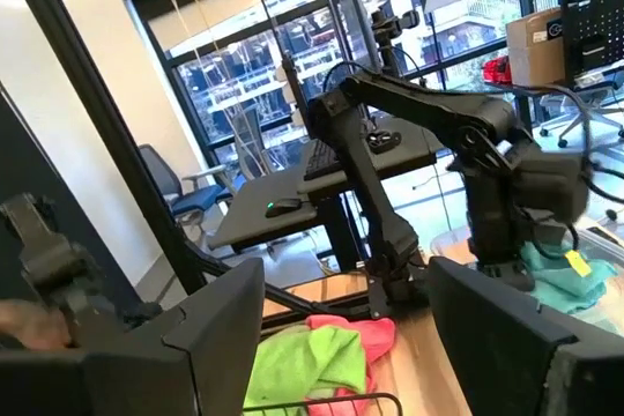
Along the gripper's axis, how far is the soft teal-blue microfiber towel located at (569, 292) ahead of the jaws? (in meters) 0.276 m
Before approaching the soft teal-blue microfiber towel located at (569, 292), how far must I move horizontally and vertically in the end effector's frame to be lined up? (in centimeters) 28.6 cm to the right, 19.0 cm down
